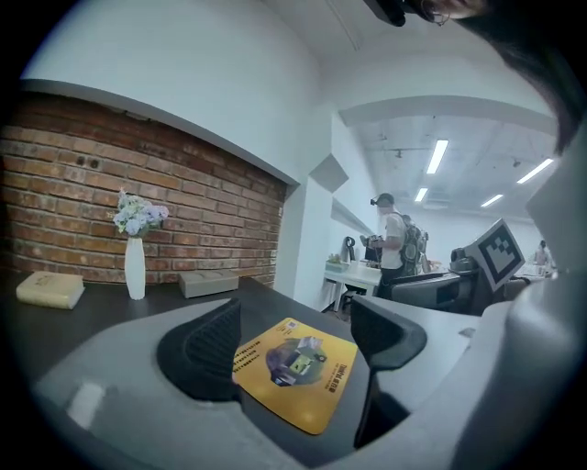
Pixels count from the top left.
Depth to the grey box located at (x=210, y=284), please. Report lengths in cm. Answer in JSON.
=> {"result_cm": 49.8}
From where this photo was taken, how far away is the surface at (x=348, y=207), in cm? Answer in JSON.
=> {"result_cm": 172.5}
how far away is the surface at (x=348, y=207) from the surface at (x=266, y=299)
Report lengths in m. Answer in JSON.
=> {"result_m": 1.545}
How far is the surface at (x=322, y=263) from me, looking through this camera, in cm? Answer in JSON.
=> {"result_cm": 116.3}
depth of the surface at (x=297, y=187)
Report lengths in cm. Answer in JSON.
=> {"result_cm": 95.8}
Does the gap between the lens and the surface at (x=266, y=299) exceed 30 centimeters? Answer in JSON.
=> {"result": true}
